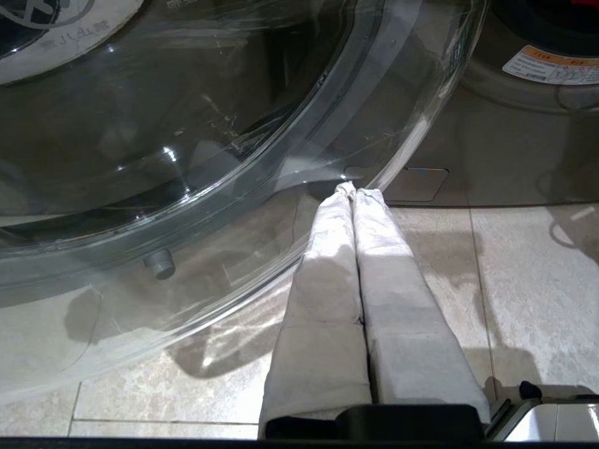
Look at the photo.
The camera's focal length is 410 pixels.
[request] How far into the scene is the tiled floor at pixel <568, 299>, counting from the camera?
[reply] Around 27.3 inches.
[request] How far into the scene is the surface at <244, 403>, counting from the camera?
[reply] Around 25.1 inches.
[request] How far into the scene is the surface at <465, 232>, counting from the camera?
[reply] Around 29.5 inches.
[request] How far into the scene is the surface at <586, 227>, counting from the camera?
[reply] Around 29.5 inches.
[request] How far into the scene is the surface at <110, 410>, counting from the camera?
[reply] Around 25.1 inches.
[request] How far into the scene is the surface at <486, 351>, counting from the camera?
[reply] Around 26.0 inches.
